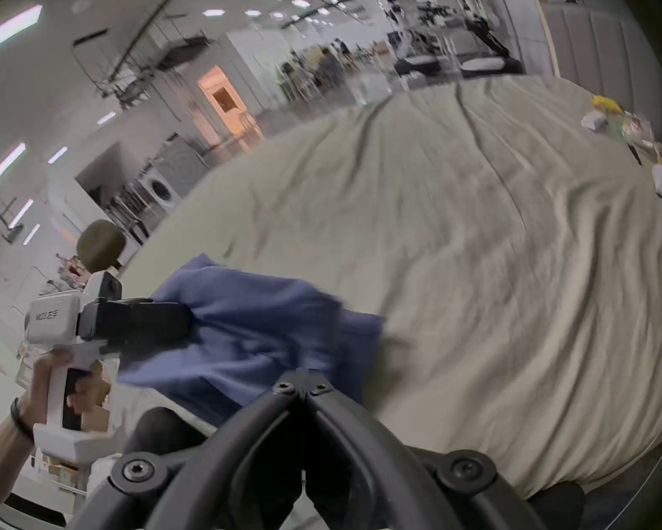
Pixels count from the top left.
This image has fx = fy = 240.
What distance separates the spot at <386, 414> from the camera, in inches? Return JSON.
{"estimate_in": 6.9}
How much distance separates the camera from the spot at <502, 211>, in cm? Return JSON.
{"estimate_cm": 25.7}
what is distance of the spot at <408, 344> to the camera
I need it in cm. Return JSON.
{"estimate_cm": 21.0}
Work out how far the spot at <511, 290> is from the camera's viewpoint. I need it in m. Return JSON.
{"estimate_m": 0.197}
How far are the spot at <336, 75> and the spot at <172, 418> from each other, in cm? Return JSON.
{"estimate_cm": 708.3}
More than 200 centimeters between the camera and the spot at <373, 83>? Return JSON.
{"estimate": true}
